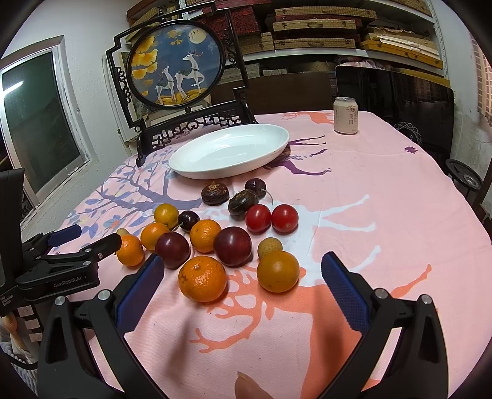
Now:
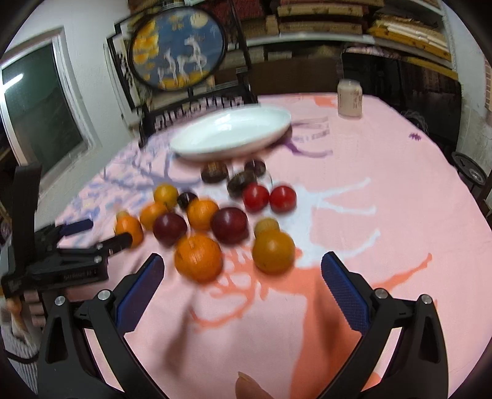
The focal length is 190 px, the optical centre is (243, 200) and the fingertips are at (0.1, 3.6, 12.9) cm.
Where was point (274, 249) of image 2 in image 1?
[279, 270]
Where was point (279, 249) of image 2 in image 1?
[284, 270]
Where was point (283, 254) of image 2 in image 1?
[287, 275]
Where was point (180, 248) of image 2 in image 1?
[184, 270]
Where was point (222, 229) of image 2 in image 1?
[225, 250]
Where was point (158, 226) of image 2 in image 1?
[160, 246]
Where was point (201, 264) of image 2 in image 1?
[206, 285]
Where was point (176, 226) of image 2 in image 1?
[179, 248]
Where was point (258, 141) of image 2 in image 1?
[257, 160]
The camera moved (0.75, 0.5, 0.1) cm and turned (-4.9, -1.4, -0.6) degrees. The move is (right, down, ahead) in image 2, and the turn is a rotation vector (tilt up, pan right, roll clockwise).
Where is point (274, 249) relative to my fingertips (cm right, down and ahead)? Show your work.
Same point in image 1: (279, 270)
Lens distortion: small
Without the rotation = (279, 270) rotated by (4.9, 1.4, 0.6) degrees = (282, 253)
Shift in x = 282 - 274 = 8 px, too small to triangulate
Estimated depth ~ 14.6 cm
Right of the camera ~ 2.5 cm
Down from the camera ~ 3.9 cm
From the fingertips = (right, down, depth) - fingertips = (2.5, 3.9, 14.6) - (0.1, 3.6, 12.9) = (2.4, 0.3, 1.7) cm
Between the fingers? no
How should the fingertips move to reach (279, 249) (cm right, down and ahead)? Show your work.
Same point in image 1: (284, 270)
Lens distortion: small
Without the rotation = (284, 270) rotated by (4.9, 1.4, 0.6) degrees = (287, 253)
Shift in x = 287 - 279 = 8 px, too small to triangulate
Estimated depth ~ 14.5 cm
Right of the camera ~ 2.9 cm
Down from the camera ~ 3.9 cm
From the fingertips = (right, down, depth) - fingertips = (2.9, 3.9, 14.5) - (0.1, 3.6, 12.9) = (2.8, 0.3, 1.6) cm
Between the fingers? maybe
